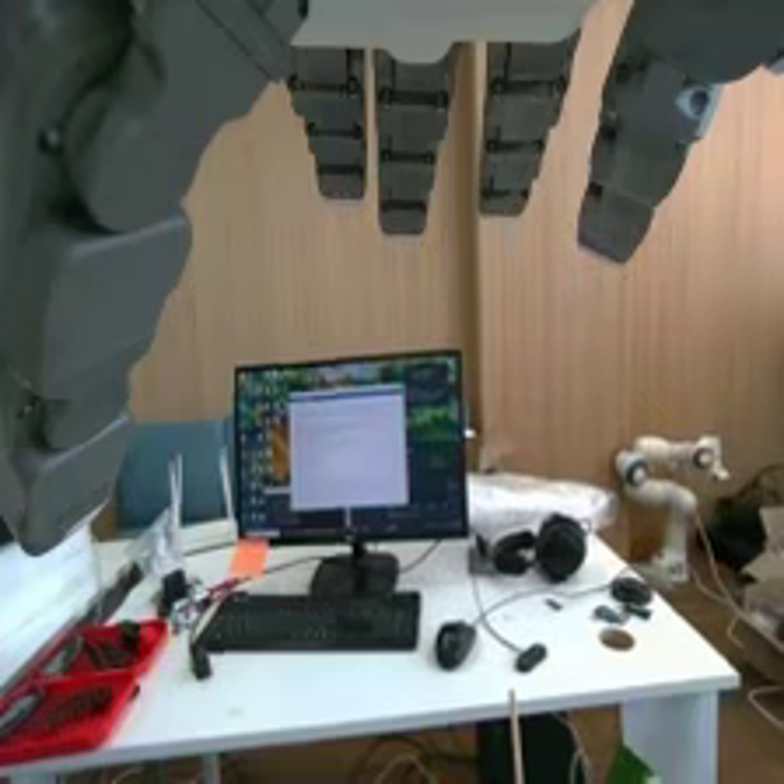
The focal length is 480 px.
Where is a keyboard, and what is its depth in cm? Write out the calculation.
Position in the image: (243, 621)
Edges: (211, 621), (418, 621)
Size in the image = 418 - 211 = 207 px
Real size ≈ 43.1 cm
Distance from the camera = focal length × real size / size in the image = 480 × 43.1 / 207 = 99.9 cm
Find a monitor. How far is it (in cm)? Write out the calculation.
Position in the image: (358, 453)
Edges: (235, 481), (462, 467)
Size in the image = √((462 - 235)² + (481 - 467)²) = 227 px
Real size ≈ 53.5 cm
Distance from the camera = focal length × real size / size in the image = 480 × 53.5 / 227 = 113.1 cm
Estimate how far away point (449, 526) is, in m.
1.083
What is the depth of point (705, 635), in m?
2.262
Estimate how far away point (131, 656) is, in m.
0.907
